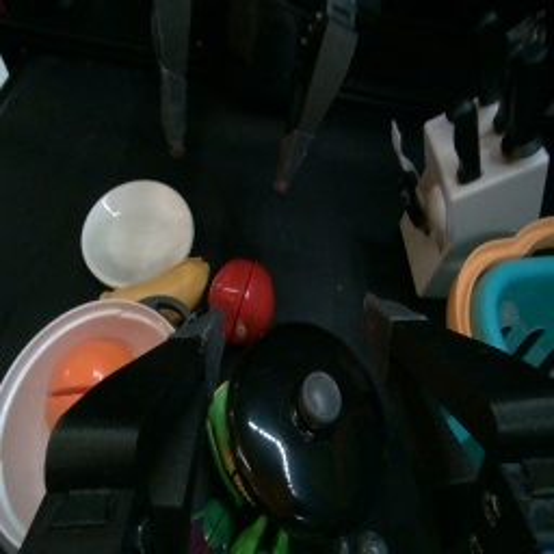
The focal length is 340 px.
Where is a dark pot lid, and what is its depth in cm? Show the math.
Pixel: (306, 425)
Endpoints: (230, 429), (384, 429)
Span in pixels = 384 − 230 = 154 px
Actual span ≈ 10.3 cm
Distance from the camera = focal length × actual span ÷ span in pixels = 340 × 10.3 ÷ 154 = 22.7 cm
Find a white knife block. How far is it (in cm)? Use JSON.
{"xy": [507, 198], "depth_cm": 24.5}
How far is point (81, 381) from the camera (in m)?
0.207
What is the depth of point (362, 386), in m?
0.238
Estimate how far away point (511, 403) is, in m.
0.072
